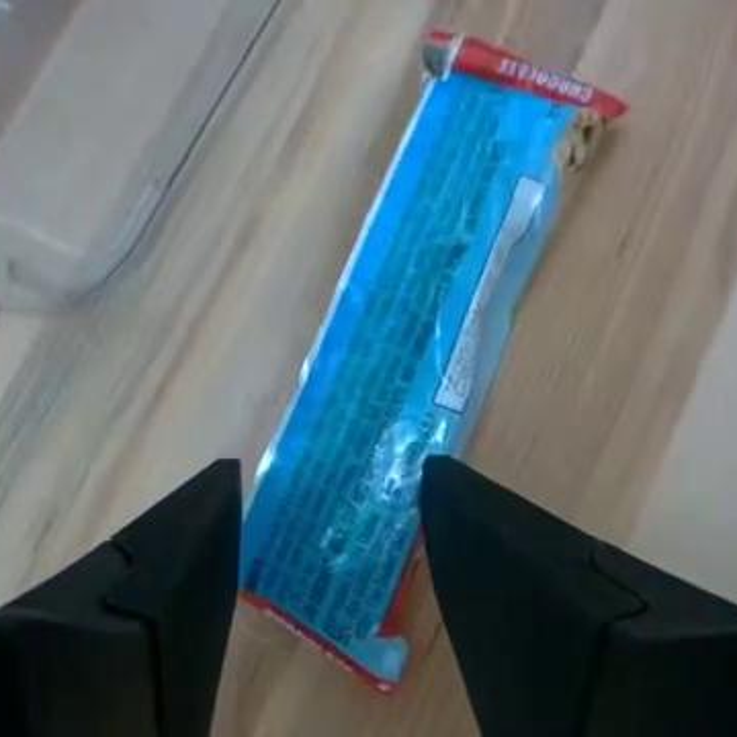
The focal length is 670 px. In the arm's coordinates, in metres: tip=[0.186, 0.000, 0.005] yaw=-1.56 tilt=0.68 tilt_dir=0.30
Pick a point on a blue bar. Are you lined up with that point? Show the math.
Blue bar: pixel (424, 369)
Spot straight below the gripper: (339, 494)
Gap right in the picture ≈ 0.015 m
Gap up in the picture ≈ 0.021 m
Picture right, in the arm's axes = (cos(yaw), sin(yaw)) = (cos(-1.56), sin(-1.56)) = (0.011, -1.000)
Picture up, in the arm's axes = (-sin(yaw), cos(yaw)) = (1.000, 0.011)
Move = gap right · picture right + gap up · picture up = 0.015 · (0.011, -1.000) + 0.021 · (1.000, 0.011) = (0.021, -0.015) m
Goal = tip + move = (0.186, 0.000) + (0.021, -0.015) = (0.207, -0.015) m
Distance to move = √(0.021² + (-0.015)²) = 0.026 m
Lined up (within 0.02 m)? 0.026 ≥ 0.02, so no
